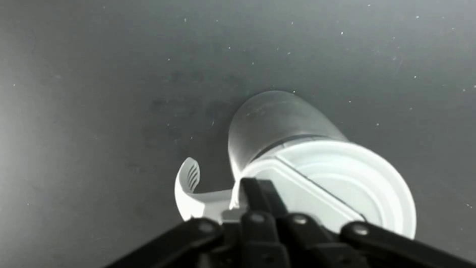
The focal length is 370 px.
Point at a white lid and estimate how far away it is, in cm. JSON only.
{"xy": [347, 170], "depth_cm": 16.7}
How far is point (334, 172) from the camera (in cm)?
16.7
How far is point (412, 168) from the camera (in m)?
0.399
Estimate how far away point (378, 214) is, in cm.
17.0
